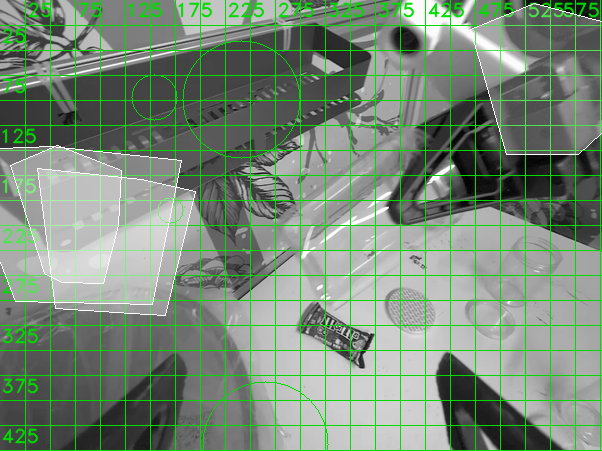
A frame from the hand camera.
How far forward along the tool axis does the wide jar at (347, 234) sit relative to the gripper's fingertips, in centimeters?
8.1 cm
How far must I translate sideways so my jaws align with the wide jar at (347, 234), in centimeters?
2.5 cm right
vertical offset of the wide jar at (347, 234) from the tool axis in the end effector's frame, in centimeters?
0.6 cm up
